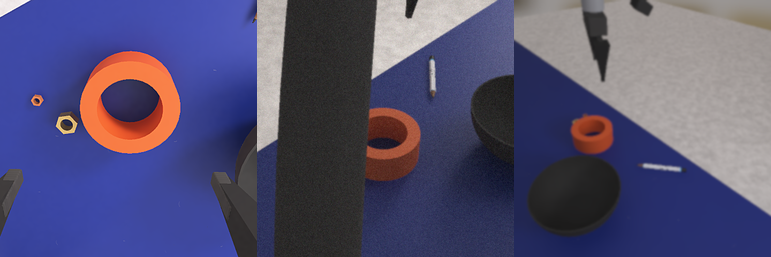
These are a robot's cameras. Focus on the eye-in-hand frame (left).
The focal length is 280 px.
Range to the nut located at (x=65, y=127) in cm? Digits only.
38.5
Which has more distance from the camera: the surface at (x=214, y=163) or the surface at (x=214, y=254)?
surface at (x=214, y=254)
Please report the distance between the lens and the surface at (x=164, y=162). Give it in cm. Digits only.
41.7
What distance is the surface at (x=208, y=146) from the camera at in cm? Digits only.
40.3
Tell me: the surface at (x=138, y=188) or the surface at (x=109, y=137), which is nearer the camera?
surface at (x=109, y=137)
What distance separates the surface at (x=116, y=115) from the camera in cm? Digits only.
38.3
how far apart the surface at (x=164, y=162) and the nut located at (x=65, y=127)
Give it in cm. Digits only.
15.0
